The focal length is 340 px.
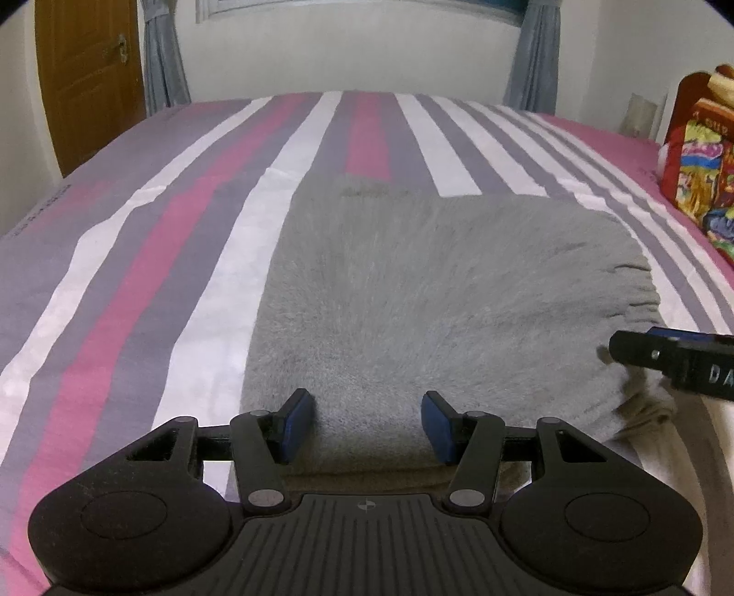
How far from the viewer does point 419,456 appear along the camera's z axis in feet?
0.425

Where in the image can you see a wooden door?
[92,74]

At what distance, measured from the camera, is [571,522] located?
0.047 metres

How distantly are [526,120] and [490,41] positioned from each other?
100.9 cm

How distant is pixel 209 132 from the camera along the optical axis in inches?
22.11

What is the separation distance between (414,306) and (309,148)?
38.5 cm

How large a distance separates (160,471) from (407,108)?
83.5cm

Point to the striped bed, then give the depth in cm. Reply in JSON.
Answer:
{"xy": [137, 256], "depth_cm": 27.1}

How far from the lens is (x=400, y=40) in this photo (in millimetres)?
1237

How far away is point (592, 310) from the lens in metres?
0.174

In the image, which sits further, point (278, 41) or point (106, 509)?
point (278, 41)

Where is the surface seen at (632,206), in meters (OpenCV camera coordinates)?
(0.420, -0.177, 0.404)

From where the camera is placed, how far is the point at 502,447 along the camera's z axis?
0.080 meters

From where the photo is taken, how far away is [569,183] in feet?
1.406

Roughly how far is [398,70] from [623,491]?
180.1cm

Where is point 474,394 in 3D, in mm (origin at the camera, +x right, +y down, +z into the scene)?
(49, 36, 151)

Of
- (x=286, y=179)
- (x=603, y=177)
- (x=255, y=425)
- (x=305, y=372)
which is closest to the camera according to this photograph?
(x=255, y=425)

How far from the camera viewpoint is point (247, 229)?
0.979 ft

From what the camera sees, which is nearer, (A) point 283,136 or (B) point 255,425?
(B) point 255,425

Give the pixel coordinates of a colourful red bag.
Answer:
[702,174]
